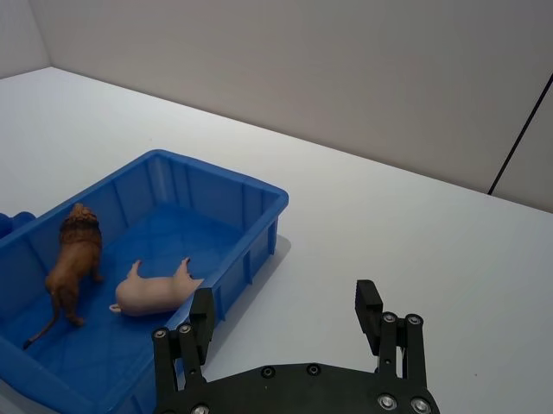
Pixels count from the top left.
- pixel (371, 260) depth estimate: 37 cm
- depth to pixel (501, 323): 31 cm
- pixel (466, 259) distance from viewpoint: 38 cm
- closer: pixel (521, 210) or pixel (79, 352): pixel (79, 352)
- pixel (325, 72) depth from viewpoint: 50 cm
